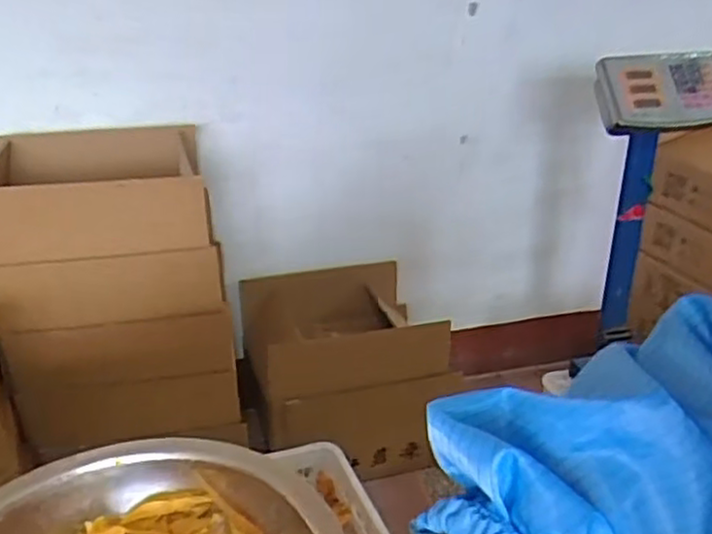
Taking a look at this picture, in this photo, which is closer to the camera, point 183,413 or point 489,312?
point 183,413

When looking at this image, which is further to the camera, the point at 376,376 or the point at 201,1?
the point at 376,376

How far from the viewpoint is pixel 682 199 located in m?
1.756

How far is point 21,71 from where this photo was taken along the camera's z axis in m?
1.308

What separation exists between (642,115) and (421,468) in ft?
3.001

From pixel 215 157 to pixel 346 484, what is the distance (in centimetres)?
77.9

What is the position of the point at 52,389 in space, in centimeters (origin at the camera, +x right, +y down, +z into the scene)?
(-56.7, 23.0, 129.4)

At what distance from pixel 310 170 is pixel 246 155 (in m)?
0.163

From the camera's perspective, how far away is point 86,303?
1243 mm

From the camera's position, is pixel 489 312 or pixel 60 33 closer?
pixel 60 33

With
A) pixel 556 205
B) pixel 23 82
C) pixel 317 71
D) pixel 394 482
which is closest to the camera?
pixel 23 82

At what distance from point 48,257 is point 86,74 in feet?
1.341

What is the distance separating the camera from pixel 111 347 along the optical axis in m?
1.291

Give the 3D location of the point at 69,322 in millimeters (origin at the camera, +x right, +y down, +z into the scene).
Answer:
(-518, 101, 1251)

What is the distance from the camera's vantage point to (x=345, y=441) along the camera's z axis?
5.246 feet

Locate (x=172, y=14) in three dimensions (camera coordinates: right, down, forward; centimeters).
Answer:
(-32.3, -44.5, 122.6)

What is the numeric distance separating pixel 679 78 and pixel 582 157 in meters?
0.464

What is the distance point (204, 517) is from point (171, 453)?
0.185ft

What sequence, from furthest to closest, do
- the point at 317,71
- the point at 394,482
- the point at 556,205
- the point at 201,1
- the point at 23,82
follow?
the point at 556,205 → the point at 394,482 → the point at 317,71 → the point at 23,82 → the point at 201,1

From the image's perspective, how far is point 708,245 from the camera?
169.3 centimetres

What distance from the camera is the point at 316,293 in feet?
5.914

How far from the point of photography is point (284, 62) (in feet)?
4.708

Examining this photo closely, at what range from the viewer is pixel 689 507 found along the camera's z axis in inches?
12.15
